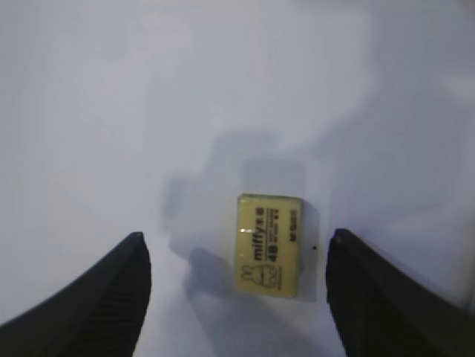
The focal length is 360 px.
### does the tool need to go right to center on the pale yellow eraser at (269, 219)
yep

